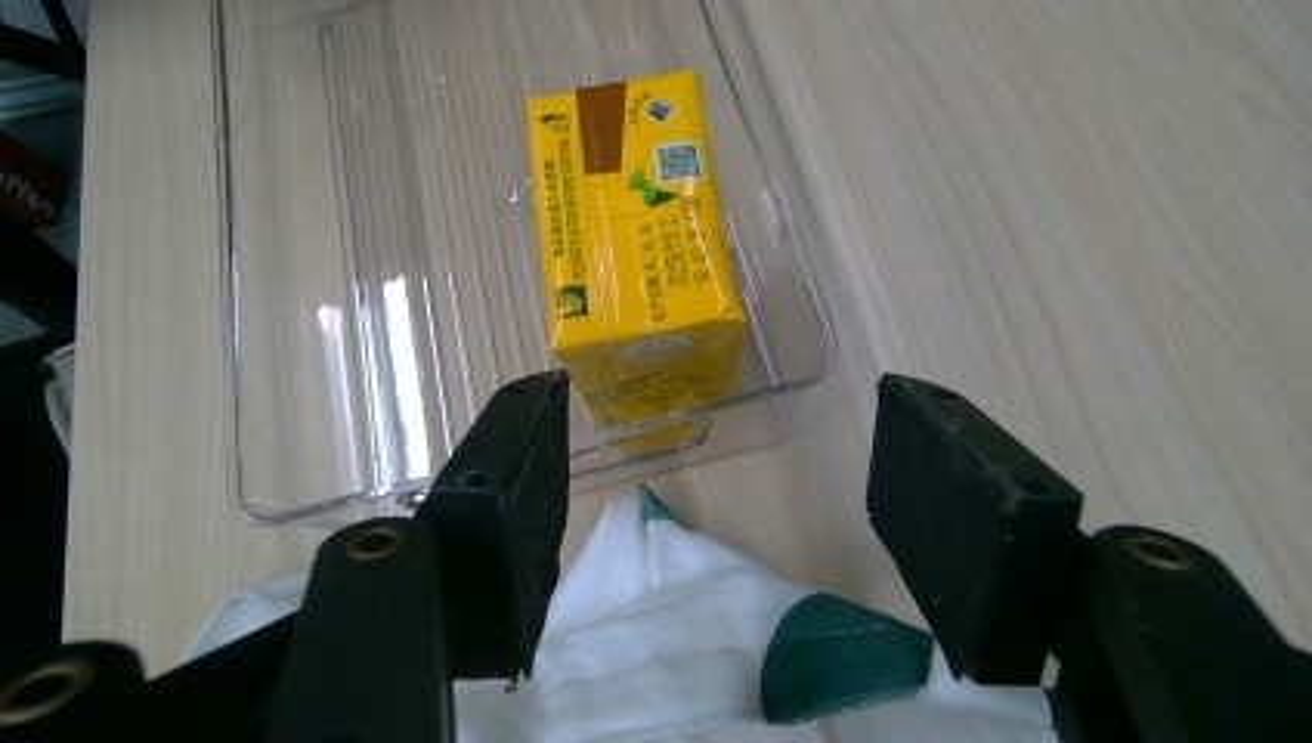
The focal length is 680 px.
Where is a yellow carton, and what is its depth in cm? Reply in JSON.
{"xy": [645, 304], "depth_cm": 13.5}
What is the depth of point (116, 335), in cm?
26.9
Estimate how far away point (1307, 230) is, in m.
0.254
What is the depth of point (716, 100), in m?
0.288
